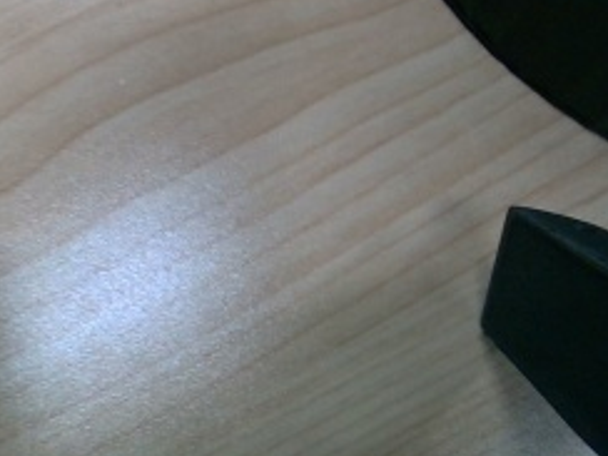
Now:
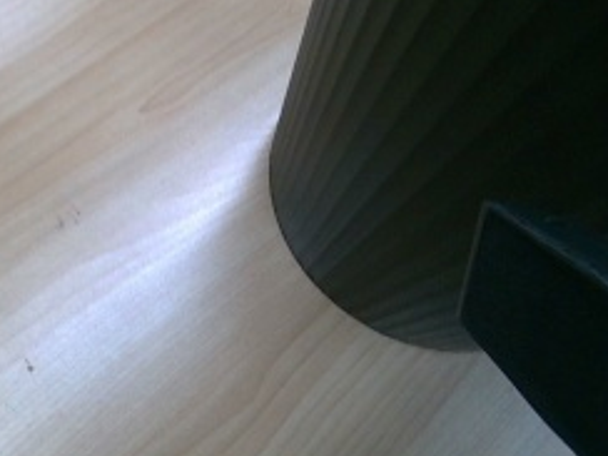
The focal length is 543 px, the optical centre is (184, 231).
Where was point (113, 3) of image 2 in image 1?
out of view
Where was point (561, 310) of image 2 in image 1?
on the gripper
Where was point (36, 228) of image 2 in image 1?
out of view
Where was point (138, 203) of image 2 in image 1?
out of view
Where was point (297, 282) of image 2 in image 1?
out of view
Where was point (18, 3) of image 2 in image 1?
out of view
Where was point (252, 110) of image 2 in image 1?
out of view
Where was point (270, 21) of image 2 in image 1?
out of view
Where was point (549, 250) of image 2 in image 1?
on the gripper
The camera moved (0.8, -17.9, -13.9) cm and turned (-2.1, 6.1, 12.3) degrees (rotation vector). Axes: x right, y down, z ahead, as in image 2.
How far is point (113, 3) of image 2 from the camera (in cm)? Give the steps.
In image 1: out of view, so can't triangulate
Depth by eye ≈ 36.2 cm
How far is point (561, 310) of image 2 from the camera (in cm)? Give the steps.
In image 1: it moves with the camera, so can't triangulate
Depth by eye ≈ 7.7 cm
